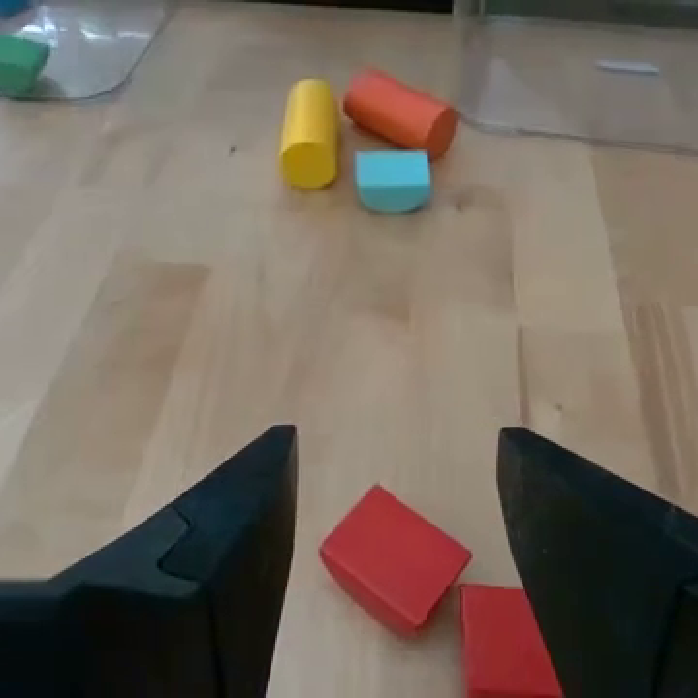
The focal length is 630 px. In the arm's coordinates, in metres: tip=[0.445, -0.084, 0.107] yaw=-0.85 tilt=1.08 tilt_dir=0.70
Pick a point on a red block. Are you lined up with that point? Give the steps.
Red block: at (392, 555)
Going straight down, the gripper lands at: (360, 654)
Gap right in the picture: about 0.009 m
Gap up in the picture: about 0.023 m
Picture right, in the arm's axes = (cos(yaw), sin(yaw)) = (cos(-0.85), sin(-0.85)) = (0.660, -0.751)
Picture up, in the arm's axes = (-sin(yaw), cos(yaw)) = (0.751, 0.660)
Move = gap right * picture right + gap up * picture up = 0.009 * (0.660, -0.751) + 0.023 * (0.751, 0.660) = (0.023, 0.008) m
Target = tip + move = (0.445, -0.084) + (0.023, 0.008) = (0.468, -0.076) m
Length of the move = sqrt(0.023^2 + 0.008^2) = 0.024 m
Lined up (within 0.02 m)? 0.024 >= 0.02, so no
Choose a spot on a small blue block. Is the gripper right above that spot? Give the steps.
Small blue block: at (392, 171)
Going straight down, the gripper lands at: (360, 654)
Gap right in the picture: about 0.019 m
Gap up in the picture: about 0.216 m
Picture right, in the arm's axes = (cos(yaw), sin(yaw)) = (cos(-0.85), sin(-0.85)) = (0.660, -0.751)
Picture up, in the arm's axes = (-sin(yaw), cos(yaw)) = (0.751, 0.660)
Move = gap right * picture right + gap up * picture up = 0.019 * (0.660, -0.751) + 0.216 * (0.751, 0.660) = (0.175, 0.128) m
Target = tip + move = (0.445, -0.084) + (0.175, 0.128) = (0.620, 0.044) m
Length of the move = sqrt(0.175^2 + 0.128^2) = 0.217 m
Lined up (within 0.02 m)? 0.217 >= 0.02, so no
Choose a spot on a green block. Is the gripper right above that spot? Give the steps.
Green block: at (8, 57)
Going straight down, the gripper lands at: (360, 654)
Gap right in the picture: about -0.204 m
Gap up in the picture: about 0.323 m
Picture right, in the arm's axes = (cos(yaw), sin(yaw)) = (cos(-0.85), sin(-0.85)) = (0.660, -0.751)
Picture up, in the arm's axes = (-sin(yaw), cos(yaw)) = (0.751, 0.660)
Move = gap right * picture right + gap up * picture up = -0.204 * (0.660, -0.751) + 0.323 * (0.751, 0.660) = (0.108, 0.366) m
Target = tip + move = (0.445, -0.084) + (0.108, 0.366) = (0.553, 0.282) m
Length of the move = sqrt(0.108^2 + 0.366^2) = 0.382 m
Lined up (within 0.02 m)? 0.382 >= 0.02, so no
